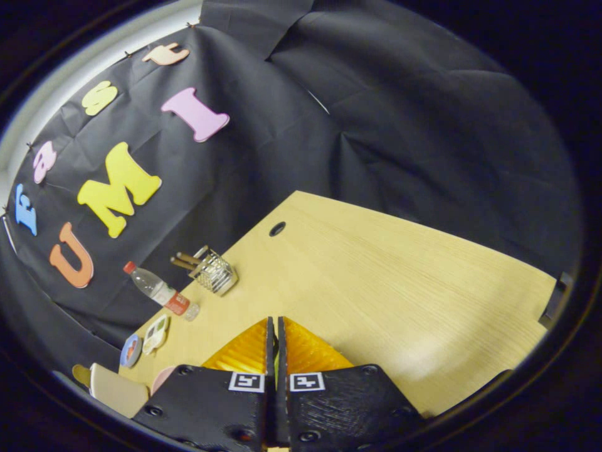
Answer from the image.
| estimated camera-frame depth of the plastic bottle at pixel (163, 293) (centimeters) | 37.6 |
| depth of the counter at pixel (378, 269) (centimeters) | 25.5 |
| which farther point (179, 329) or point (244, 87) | point (244, 87) |
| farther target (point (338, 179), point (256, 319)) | point (338, 179) |
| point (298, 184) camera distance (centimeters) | 85.0 |
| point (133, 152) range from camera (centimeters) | 55.1 |
